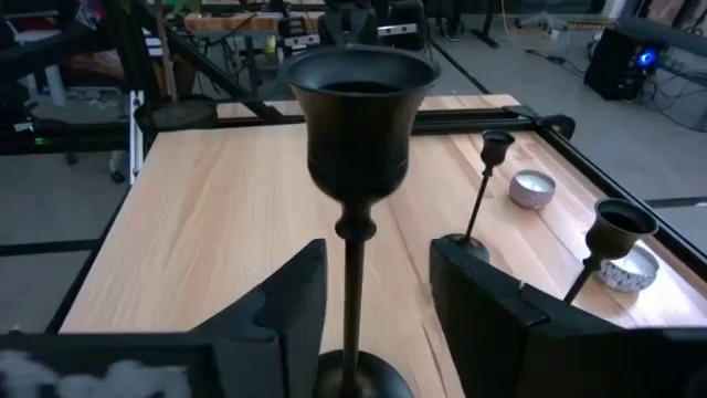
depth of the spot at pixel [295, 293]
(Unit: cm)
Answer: 7.2
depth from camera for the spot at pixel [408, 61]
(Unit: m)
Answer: 0.093
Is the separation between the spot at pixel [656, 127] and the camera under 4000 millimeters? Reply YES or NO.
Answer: YES
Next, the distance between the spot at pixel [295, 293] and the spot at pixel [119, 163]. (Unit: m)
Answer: 2.314
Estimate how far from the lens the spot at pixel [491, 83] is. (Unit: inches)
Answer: 126.4
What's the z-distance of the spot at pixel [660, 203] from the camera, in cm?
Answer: 192.2
